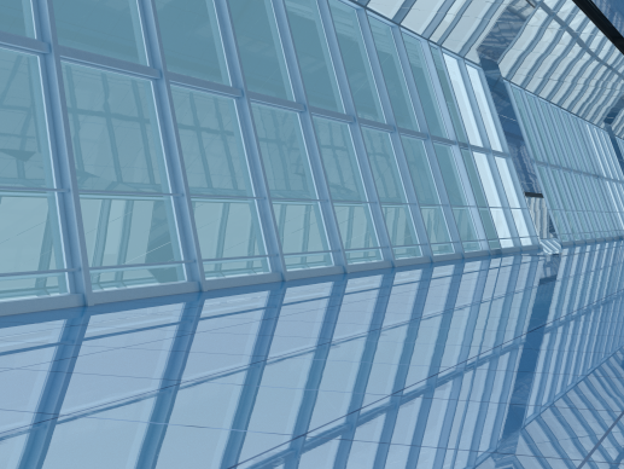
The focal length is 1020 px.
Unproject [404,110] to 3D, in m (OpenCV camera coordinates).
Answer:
(3.32, -4.20, 37.94)

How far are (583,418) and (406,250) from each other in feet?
101

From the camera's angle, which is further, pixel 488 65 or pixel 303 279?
pixel 488 65

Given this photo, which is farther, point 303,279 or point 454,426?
point 303,279

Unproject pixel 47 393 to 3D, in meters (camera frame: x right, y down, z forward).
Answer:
(-1.15, 0.63, 5.11)

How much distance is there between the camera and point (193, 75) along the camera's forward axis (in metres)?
39.1

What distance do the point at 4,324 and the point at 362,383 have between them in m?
3.61

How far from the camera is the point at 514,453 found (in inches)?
153

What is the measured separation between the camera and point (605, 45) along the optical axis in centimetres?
1799

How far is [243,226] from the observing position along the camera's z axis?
36.2m

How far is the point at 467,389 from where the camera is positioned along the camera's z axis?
523 centimetres

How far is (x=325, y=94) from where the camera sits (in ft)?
120

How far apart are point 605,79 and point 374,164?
12645 mm

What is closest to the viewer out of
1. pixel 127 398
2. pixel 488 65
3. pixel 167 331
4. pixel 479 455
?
pixel 479 455

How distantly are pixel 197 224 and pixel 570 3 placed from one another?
24.8m

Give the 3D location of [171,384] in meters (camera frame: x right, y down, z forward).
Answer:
(-0.64, 0.64, 5.36)

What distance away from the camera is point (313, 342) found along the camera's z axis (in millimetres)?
7047

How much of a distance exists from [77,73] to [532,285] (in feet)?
109

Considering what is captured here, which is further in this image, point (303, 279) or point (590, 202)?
point (590, 202)

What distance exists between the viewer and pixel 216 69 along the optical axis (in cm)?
3856

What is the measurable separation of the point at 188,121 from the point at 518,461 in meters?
35.6

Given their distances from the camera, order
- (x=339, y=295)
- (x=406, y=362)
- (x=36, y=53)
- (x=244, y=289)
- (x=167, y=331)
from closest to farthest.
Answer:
(x=406, y=362)
(x=167, y=331)
(x=36, y=53)
(x=339, y=295)
(x=244, y=289)

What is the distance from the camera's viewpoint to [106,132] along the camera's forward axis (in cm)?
4126
